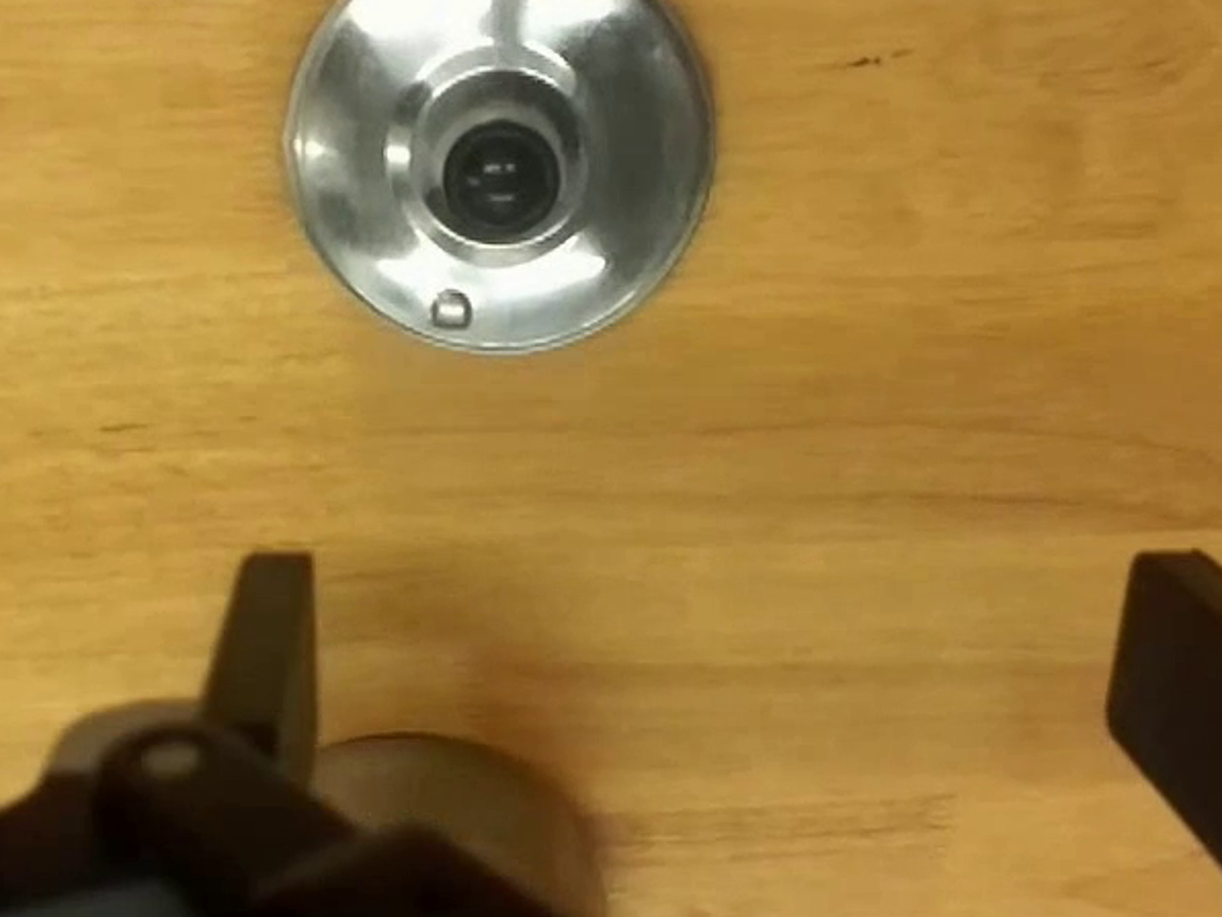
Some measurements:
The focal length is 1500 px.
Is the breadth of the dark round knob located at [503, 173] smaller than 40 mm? yes
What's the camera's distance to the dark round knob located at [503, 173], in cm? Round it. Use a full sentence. The dark round knob located at [503, 173] sits 32 cm from the camera.
